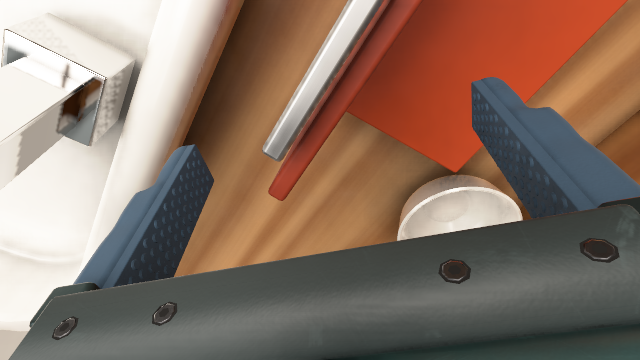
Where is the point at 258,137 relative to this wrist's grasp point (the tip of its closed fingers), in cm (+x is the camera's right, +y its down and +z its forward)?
(-6.0, -2.0, 18.3)

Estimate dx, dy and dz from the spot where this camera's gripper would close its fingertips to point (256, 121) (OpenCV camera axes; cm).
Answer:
(-6.0, -3.3, 17.4)

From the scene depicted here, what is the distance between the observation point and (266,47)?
0.944ft

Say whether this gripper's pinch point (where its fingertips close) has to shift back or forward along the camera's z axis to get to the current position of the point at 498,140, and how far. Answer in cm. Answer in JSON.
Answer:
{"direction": "back", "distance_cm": 3.4}

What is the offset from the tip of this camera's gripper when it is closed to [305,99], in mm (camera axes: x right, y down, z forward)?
(-9, -6, -40)

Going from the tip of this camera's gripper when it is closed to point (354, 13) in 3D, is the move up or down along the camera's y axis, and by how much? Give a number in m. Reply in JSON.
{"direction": "up", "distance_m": 0.026}

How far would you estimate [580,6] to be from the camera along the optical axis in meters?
0.221

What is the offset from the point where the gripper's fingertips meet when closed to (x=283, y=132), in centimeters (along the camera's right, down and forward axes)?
(-1.6, 0.3, -3.3)

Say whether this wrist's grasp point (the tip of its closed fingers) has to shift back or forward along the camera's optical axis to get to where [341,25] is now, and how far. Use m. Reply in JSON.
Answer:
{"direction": "back", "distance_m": 0.052}

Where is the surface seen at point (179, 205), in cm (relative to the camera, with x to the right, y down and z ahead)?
(-5.1, 0.9, 13.4)

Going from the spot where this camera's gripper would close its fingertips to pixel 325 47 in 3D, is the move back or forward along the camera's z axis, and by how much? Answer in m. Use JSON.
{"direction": "back", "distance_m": 0.049}

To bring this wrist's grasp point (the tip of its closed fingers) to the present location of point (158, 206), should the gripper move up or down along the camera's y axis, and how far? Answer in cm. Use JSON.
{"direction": "down", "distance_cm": 2.7}

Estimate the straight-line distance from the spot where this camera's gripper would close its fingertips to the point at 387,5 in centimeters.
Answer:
5.6

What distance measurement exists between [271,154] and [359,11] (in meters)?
0.052

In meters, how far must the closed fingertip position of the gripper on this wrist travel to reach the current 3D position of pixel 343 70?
0.029

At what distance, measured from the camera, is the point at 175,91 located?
0.206m

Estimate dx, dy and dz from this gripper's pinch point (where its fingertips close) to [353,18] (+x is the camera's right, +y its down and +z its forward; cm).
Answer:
(0.5, -2.5, -5.4)

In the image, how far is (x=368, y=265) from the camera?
0.207 ft
